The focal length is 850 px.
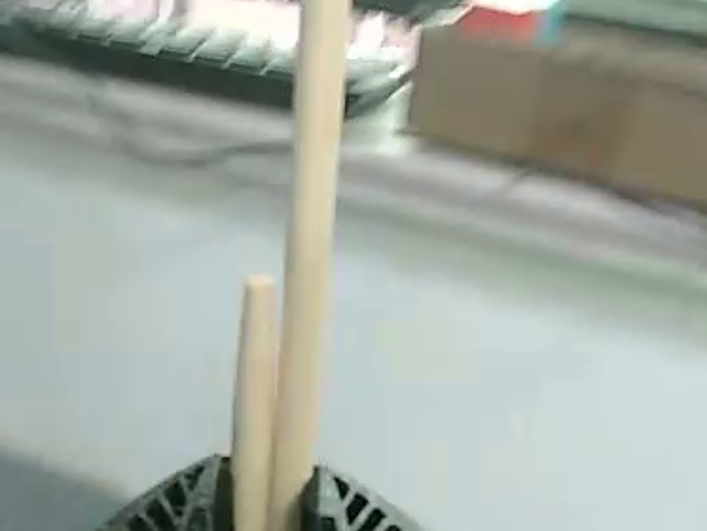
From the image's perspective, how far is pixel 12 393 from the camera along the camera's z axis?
1.869 feet

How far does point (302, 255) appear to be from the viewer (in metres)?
0.123

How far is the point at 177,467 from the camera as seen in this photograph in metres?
0.538

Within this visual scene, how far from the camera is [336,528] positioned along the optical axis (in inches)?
4.31

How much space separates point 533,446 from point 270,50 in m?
0.246

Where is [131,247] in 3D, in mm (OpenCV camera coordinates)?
(-130, -11, 496)

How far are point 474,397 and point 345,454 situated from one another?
8.9 cm

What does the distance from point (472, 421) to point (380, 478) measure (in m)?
0.071

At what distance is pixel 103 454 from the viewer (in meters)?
0.557

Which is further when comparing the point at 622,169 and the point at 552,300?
the point at 552,300

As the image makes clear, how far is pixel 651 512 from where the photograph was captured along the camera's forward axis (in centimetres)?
43.8

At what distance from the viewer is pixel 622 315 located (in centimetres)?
41.1

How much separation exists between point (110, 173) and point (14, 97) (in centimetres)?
6.4

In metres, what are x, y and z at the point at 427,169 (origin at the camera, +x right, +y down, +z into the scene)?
(0.033, -0.043, 0.389)

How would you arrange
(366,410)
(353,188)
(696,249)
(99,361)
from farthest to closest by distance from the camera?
1. (99,361)
2. (366,410)
3. (353,188)
4. (696,249)

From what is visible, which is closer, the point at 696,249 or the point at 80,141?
the point at 696,249

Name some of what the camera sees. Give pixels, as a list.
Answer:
- cluttered window ledge [127,55]

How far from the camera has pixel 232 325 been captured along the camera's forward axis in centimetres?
48.9
